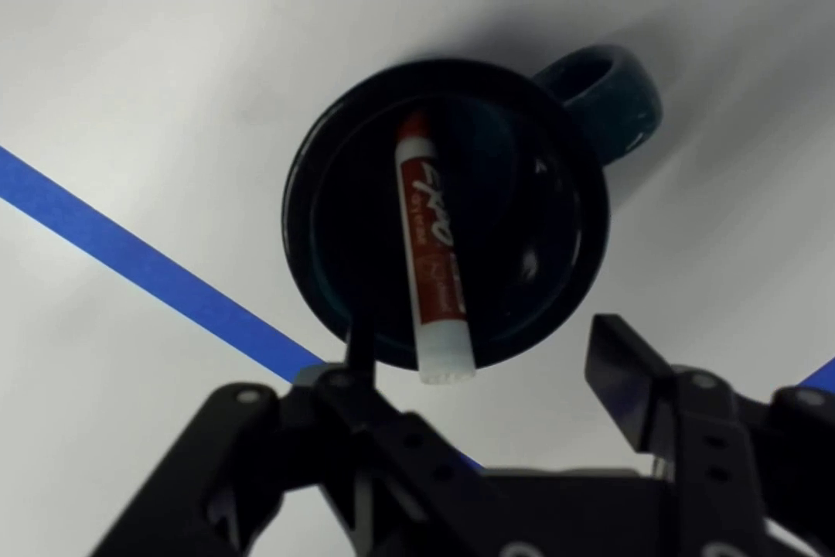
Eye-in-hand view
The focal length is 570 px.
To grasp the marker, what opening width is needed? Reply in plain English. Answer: 1.7 centimetres or so.
